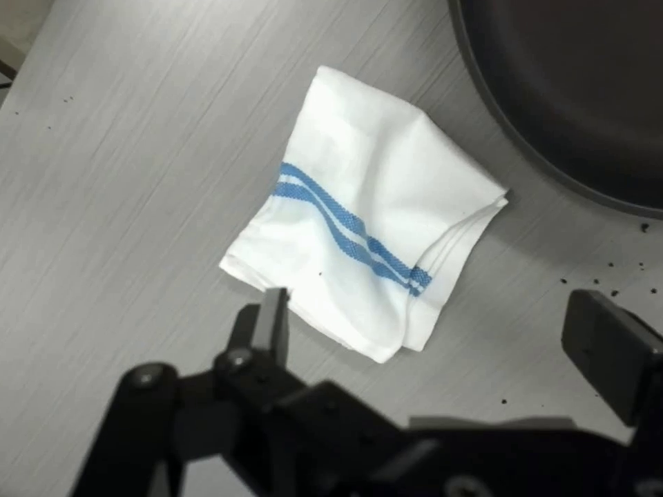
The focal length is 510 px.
Depth estimate for the point at (500, 388), please.
A: 24 cm
B: 41 cm
B: 41 cm
What's the z-distance of the point at (107, 96) from the camera?
A: 71 cm
B: 15 cm
C: 153 cm
D: 33 cm
D: 33 cm
What's the z-distance of the point at (320, 270) from the camera?
A: 37 cm
B: 65 cm
A: 37 cm
From where this photo was taken, how far away is the point at (380, 51)?
A: 18 cm
B: 54 cm
C: 32 cm
C: 32 cm
Camera-to-point at (549, 207) range?
A: 22 cm
B: 35 cm
B: 35 cm
